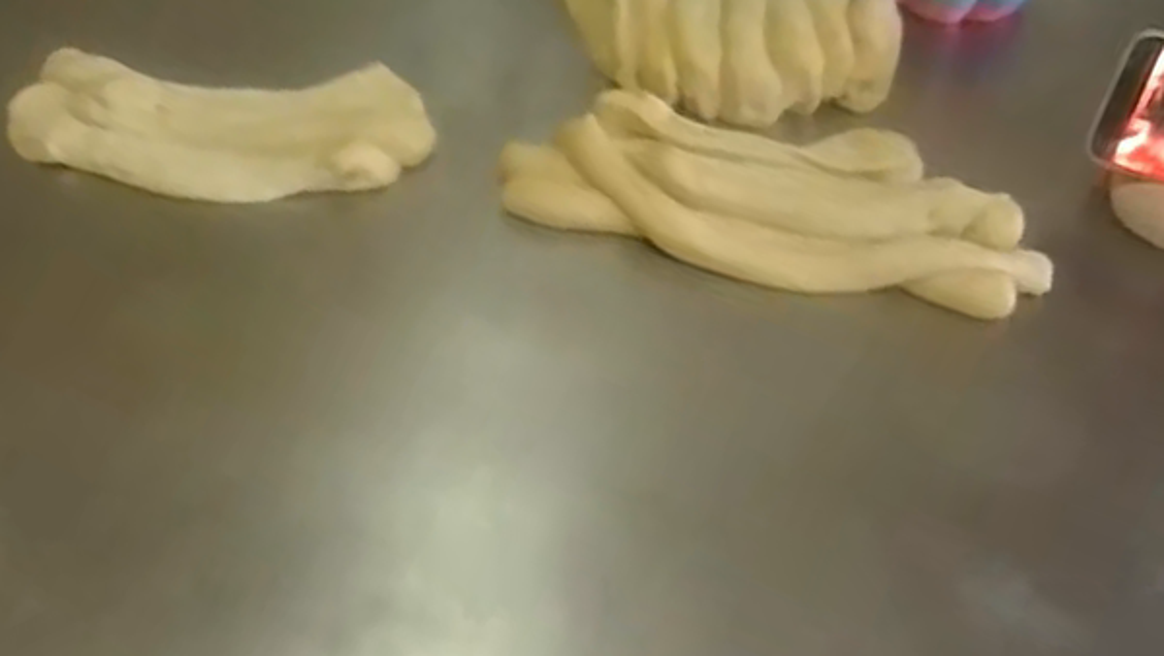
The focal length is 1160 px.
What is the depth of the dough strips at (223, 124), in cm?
58.8
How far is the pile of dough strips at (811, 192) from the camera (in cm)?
59.2
